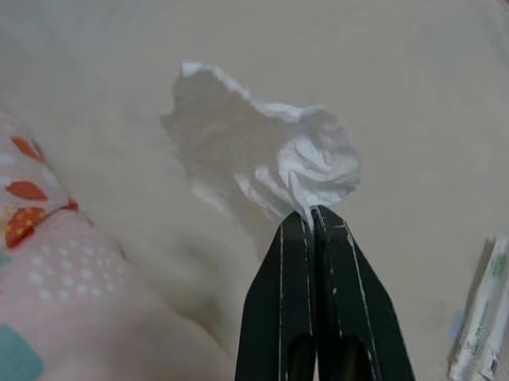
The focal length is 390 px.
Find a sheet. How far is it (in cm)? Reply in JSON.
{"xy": [386, 28], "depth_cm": 56.6}
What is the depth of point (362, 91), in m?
0.494
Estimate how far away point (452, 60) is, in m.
0.523
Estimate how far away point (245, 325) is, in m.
0.069
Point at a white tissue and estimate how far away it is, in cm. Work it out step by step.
Location: (262, 160)
Edge pixels: (164, 127), (347, 194)
Apparent size = sqrt((347 - 164)^2 + (194 - 127)^2) = 195 px
Actual size ≈ 6.4 cm
Distance from the camera = focal length * actual size / apparent size = 390 * 6.4 / 195 = 12.8 cm
